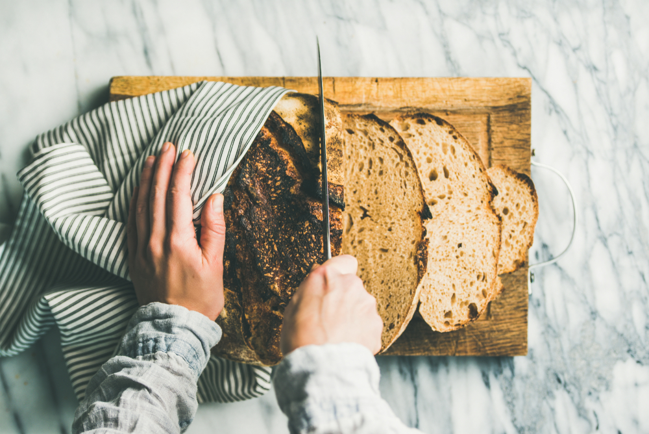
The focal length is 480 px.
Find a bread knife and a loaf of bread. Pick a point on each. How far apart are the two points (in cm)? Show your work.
Bread knife: at (323, 165), depth ≈ 44.1 cm
Loaf of bread: at (274, 229), depth ≈ 44.8 cm
Offset in the image plane ≈ 7.4 cm
Depth offset = 44.8 − 44.1 = 0.7 cm
Distance = √(offset in the image plane² + depth offset²) = √(7.4² + 0.7²) = 7.4 cm
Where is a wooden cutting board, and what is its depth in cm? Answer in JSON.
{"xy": [473, 119], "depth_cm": 57.0}
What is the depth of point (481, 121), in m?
0.570
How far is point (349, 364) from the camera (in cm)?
31.6
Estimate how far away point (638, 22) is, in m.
0.610
